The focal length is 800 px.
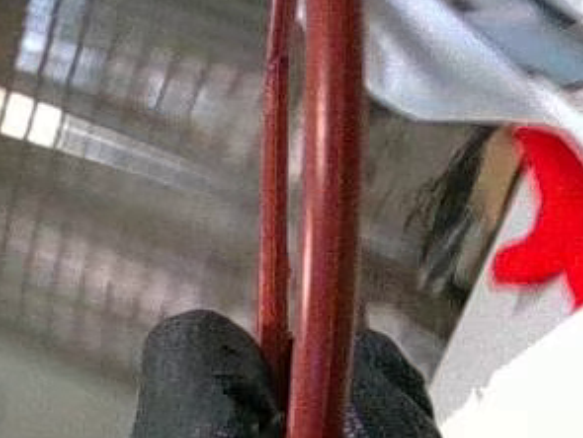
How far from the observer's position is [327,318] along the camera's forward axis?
5.9 cm

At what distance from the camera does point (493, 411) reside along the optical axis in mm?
338

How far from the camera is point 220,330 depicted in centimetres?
8.3

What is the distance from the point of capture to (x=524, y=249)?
661 mm

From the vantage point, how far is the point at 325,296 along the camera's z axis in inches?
2.27

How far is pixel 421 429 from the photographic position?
0.230 feet

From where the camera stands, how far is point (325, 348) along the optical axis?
61 mm

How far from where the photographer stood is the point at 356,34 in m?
0.059
